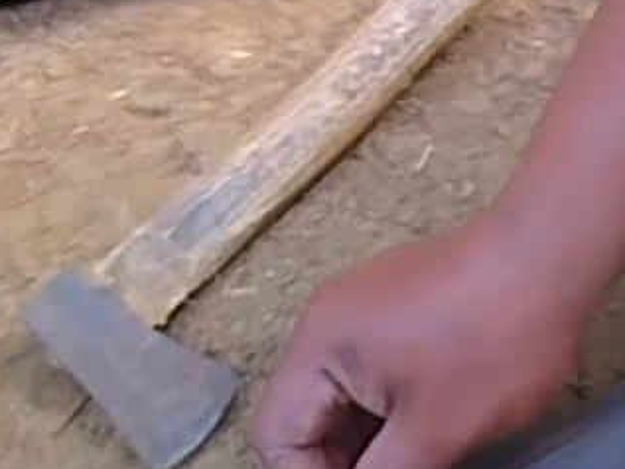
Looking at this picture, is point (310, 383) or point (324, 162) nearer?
point (310, 383)

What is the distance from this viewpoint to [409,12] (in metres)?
0.508

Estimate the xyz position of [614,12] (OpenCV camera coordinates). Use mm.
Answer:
(94, -69, 350)

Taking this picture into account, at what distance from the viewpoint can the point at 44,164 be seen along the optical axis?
0.530 m

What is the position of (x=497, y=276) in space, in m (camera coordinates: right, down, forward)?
(0.059, 0.014, 0.360)

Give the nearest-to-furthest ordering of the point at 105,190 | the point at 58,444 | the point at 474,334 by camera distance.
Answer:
the point at 474,334 → the point at 58,444 → the point at 105,190

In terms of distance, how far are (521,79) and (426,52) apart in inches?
1.90

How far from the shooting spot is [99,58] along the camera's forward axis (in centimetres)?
56.0

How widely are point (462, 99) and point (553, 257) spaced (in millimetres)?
179

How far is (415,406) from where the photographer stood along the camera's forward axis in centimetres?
36.4

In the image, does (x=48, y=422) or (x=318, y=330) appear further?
(x=48, y=422)

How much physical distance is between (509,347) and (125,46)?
0.283 meters

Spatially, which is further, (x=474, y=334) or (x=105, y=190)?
(x=105, y=190)

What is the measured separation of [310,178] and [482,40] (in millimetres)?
117

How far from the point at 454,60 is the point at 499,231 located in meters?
0.180

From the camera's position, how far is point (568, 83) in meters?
0.366

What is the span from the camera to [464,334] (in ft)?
1.177

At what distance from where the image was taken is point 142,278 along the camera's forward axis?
0.476m

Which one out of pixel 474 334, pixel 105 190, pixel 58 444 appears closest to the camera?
pixel 474 334

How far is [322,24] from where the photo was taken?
0.552m

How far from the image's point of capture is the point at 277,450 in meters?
0.377

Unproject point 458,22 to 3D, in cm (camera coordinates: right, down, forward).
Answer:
(6.6, -9.6, 51.1)

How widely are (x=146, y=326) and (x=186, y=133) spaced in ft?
0.328
